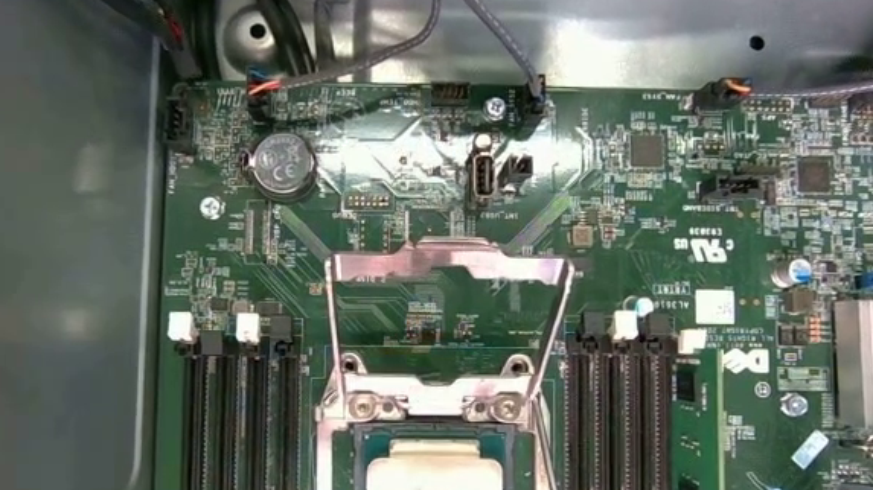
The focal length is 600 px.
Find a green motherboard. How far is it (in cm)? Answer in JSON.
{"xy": [706, 236], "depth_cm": 20.3}
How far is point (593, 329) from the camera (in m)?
0.19
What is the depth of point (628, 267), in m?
0.20
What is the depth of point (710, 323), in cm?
20.1
